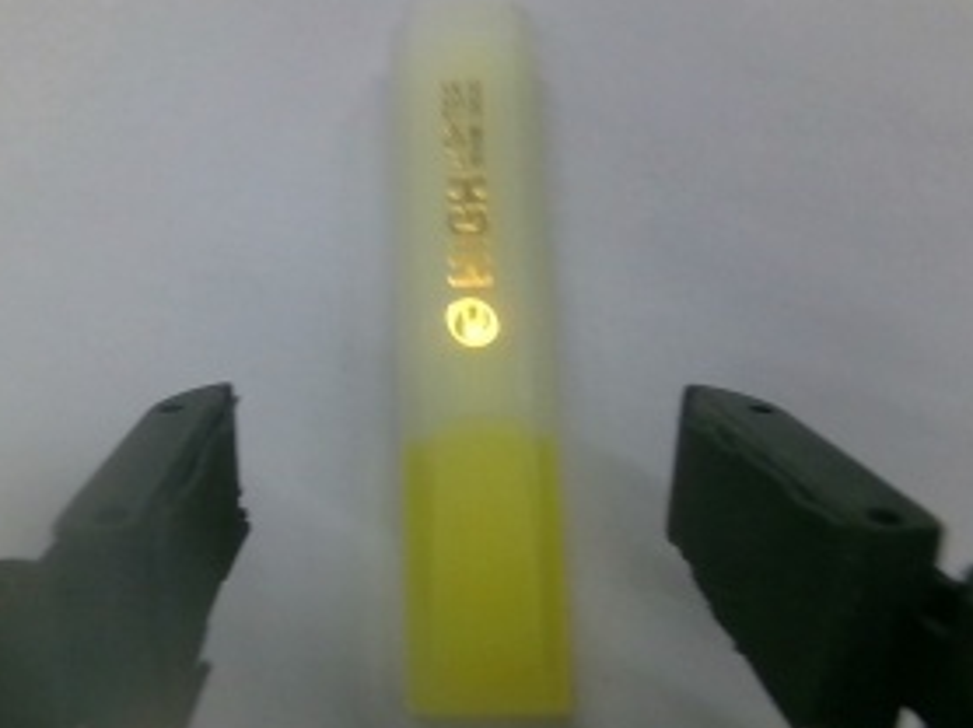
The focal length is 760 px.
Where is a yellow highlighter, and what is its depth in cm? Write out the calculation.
Location: (477, 372)
Endpoints: (400, 364), (550, 357)
Size in pixels = sqrt((550 - 400)^2 + (364 - 357)^2) = 150 px
Actual size: about 2.4 cm
Depth = focal length * actual size / size in pixels = 760 * 2.4 / 150 = 12.2 cm
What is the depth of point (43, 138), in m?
0.149
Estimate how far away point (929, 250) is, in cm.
13.0
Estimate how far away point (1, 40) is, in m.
0.155
